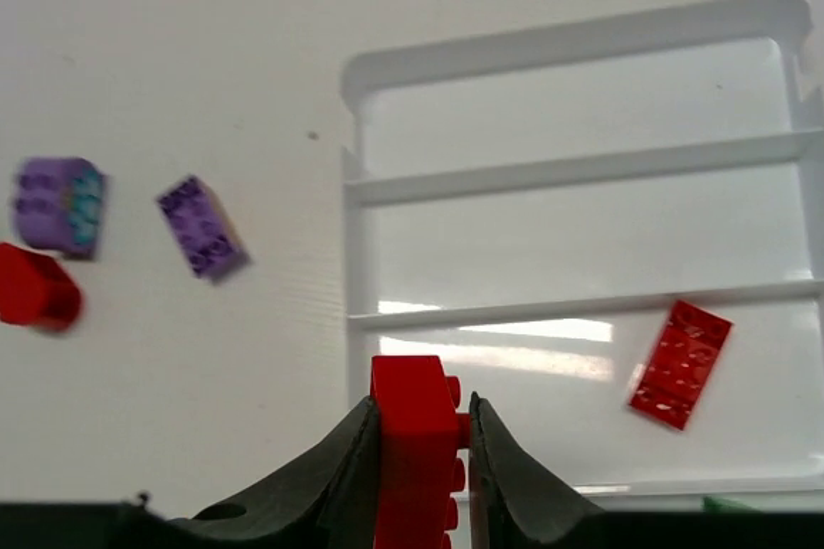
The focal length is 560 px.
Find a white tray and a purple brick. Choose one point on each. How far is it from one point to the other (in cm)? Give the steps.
White tray: pixel (555, 181), depth ≈ 33.6 cm
Purple brick: pixel (59, 199), depth ≈ 35.6 cm
Difference in the image plane ≈ 31.6 cm
Depth difference = 35.6 - 33.6 = 2.0 cm
Straight-line distance = √(difference in the image plane² + depth difference²) = √(31.6² + 2.0²) = 31.7 cm
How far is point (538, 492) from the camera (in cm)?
8.5
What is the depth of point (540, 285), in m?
0.332
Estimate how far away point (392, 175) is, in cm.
35.4
